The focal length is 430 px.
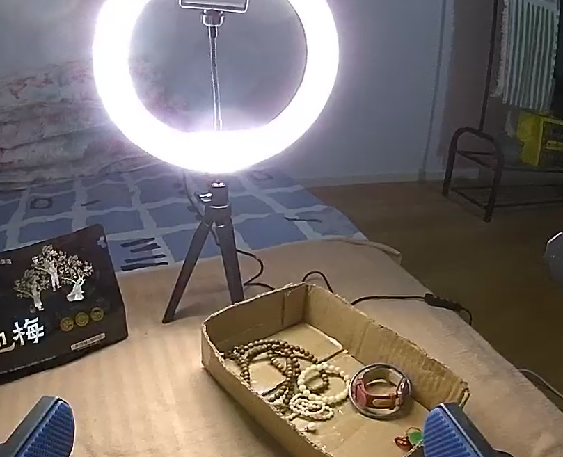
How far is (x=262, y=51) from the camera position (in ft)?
1.415

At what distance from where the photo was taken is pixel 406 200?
2019 millimetres

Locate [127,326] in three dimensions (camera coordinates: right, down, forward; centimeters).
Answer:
(-20.8, 13.0, 54.1)

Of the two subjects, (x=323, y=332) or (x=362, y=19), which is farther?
(x=362, y=19)

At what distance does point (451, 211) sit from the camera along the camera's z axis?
194.0 centimetres

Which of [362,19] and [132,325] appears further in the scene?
[362,19]

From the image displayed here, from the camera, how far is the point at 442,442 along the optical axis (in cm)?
9.3

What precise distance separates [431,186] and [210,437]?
211.9cm

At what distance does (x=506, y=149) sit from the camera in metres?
1.902

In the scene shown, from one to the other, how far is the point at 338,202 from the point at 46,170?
1.268 metres

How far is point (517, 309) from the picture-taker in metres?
1.238

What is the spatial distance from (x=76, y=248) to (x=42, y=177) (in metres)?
0.756

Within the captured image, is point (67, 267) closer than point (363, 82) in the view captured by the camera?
Yes

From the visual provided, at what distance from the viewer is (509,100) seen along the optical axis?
5.913 feet

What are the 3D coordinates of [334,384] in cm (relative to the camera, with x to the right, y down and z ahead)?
(6.3, 17.6, 46.6)

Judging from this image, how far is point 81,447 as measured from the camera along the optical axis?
0.354 meters

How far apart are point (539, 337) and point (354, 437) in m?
1.011

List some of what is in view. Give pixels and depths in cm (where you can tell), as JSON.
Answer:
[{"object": "small tripod", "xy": [218, 221], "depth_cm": 51.4}, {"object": "shallow cardboard box", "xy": [410, 362], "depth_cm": 44.9}, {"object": "watch", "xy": [381, 391], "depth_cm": 45.7}, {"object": "black snack bag", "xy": [28, 306], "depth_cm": 42.9}, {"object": "small green pendant", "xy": [414, 438]}]
